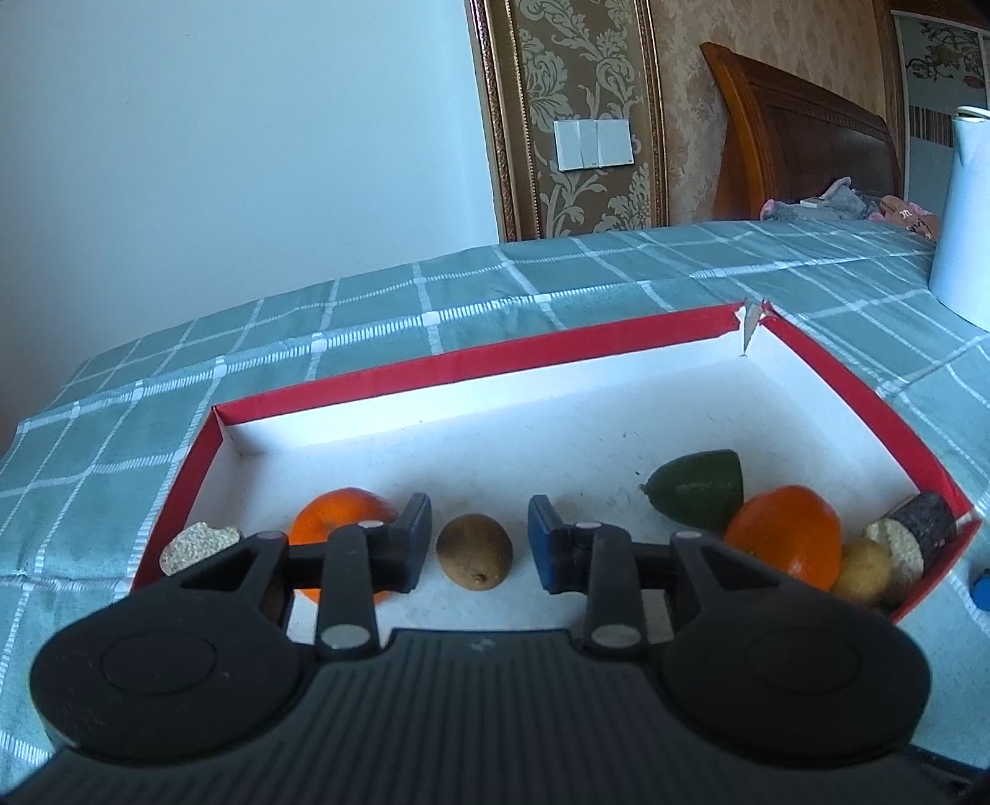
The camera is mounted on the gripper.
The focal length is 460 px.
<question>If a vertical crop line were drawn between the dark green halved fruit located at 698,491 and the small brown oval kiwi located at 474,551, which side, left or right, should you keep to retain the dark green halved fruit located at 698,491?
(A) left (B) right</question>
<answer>(B)</answer>
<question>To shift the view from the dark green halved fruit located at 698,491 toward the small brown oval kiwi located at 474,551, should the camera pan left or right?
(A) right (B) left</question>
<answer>(B)</answer>
